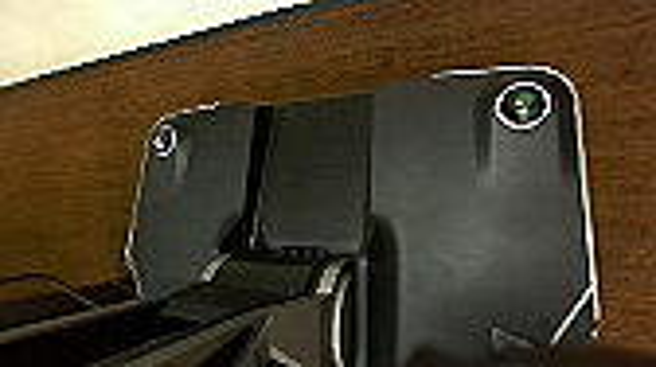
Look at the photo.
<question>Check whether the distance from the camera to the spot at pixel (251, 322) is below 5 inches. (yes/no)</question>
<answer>No.</answer>
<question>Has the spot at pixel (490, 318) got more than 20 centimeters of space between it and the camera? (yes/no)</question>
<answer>Yes.</answer>
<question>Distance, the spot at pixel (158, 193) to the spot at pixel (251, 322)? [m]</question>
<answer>Approx. 0.445 meters.</answer>
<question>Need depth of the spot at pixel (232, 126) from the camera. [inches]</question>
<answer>Approx. 22.1 inches.</answer>
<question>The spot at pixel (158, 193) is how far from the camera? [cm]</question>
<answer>Approx. 59.6 centimeters.</answer>
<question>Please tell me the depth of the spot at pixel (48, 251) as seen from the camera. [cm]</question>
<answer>Approx. 108.5 centimeters.</answer>
